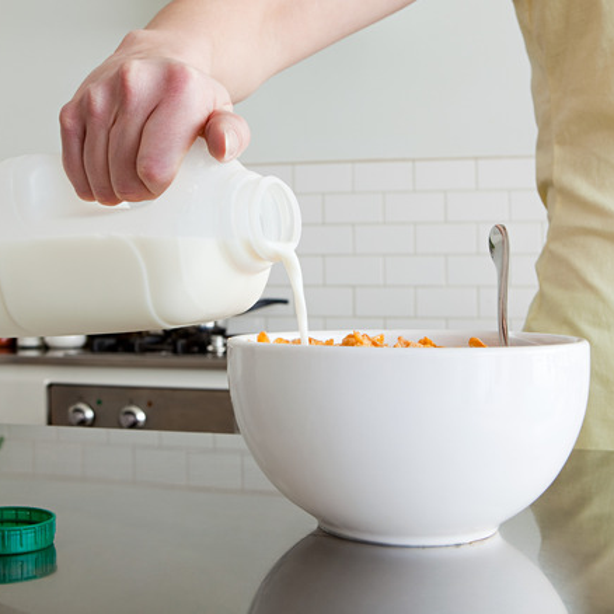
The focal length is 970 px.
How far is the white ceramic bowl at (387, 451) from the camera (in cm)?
46.8
